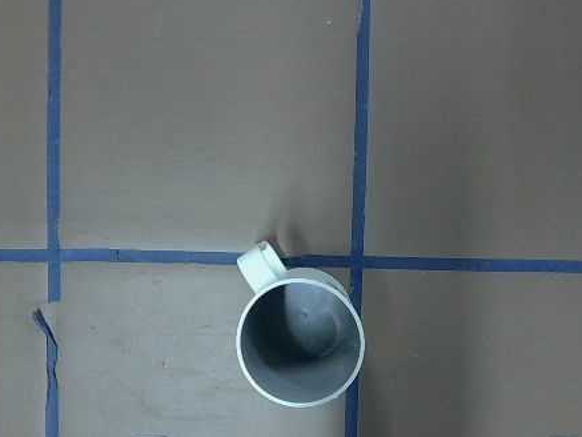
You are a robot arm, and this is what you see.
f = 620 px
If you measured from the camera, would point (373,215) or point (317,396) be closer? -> point (317,396)
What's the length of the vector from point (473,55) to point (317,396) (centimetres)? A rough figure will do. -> 28
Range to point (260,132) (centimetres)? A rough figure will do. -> 48
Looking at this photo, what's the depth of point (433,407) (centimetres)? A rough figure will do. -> 49
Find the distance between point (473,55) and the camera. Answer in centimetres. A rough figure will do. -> 47
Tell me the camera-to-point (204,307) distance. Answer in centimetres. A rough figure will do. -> 49
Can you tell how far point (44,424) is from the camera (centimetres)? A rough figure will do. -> 50
